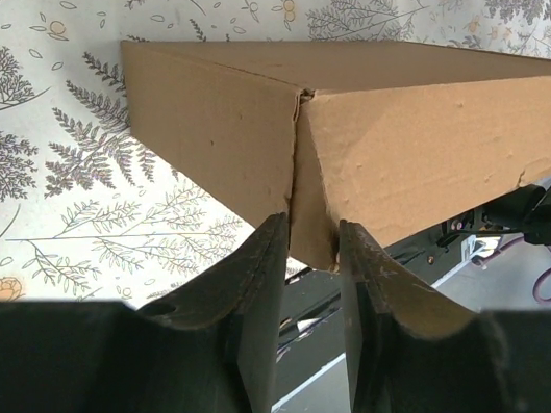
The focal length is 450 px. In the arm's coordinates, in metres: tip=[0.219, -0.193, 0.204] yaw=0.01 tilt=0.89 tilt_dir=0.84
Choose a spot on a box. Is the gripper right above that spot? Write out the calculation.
Box: at (378, 133)
Spot straight below the gripper: (310, 228)
Error right in the picture ~ 0.025 m
Error up in the picture ~ 0.031 m
Picture right, in the arm's axes = (cos(yaw), sin(yaw)) = (cos(0.01), sin(0.01)) = (1.000, 0.010)
Picture up, in the arm's axes = (-sin(yaw), cos(yaw)) = (-0.010, 1.000)
Move = error right * picture right + error up * picture up = 0.025 * (1.000, 0.010) + 0.031 * (-0.010, 1.000) = (0.025, 0.031) m
New position = tip + move = (0.219, -0.193) + (0.025, 0.031) = (0.244, -0.162) m
Length of the move = sqrt(0.025**2 + 0.031**2) = 0.040 m
Lined up (within 0.02 m)? 0.040 >= 0.02, so no
